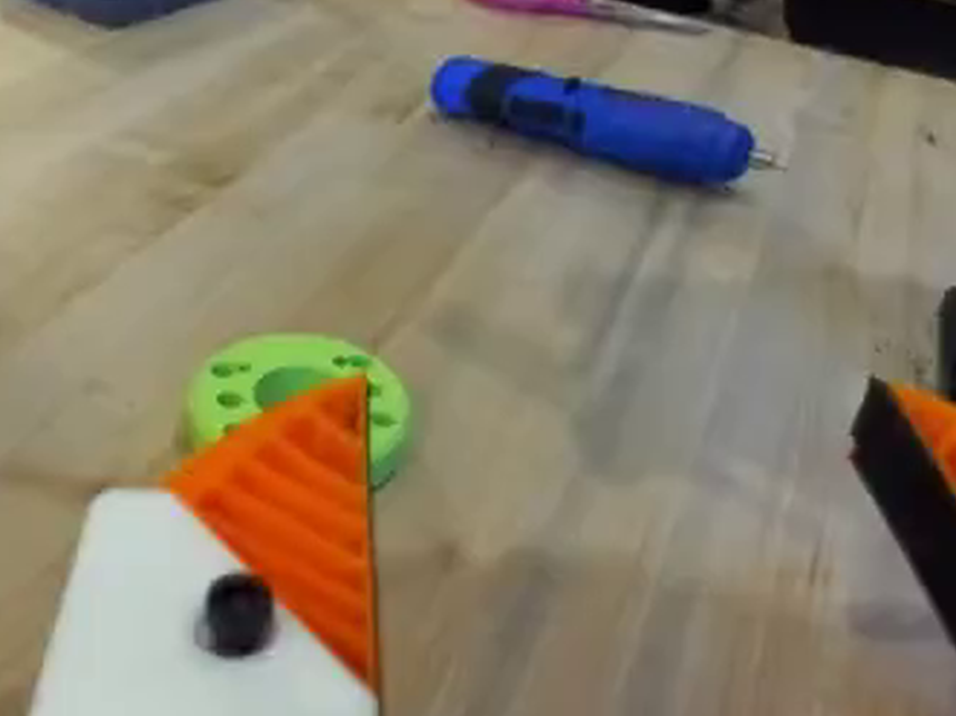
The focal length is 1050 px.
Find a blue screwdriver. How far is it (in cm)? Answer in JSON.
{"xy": [593, 122], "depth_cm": 64.9}
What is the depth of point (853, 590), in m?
0.391
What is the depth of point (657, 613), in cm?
37.3
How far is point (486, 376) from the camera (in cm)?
47.4
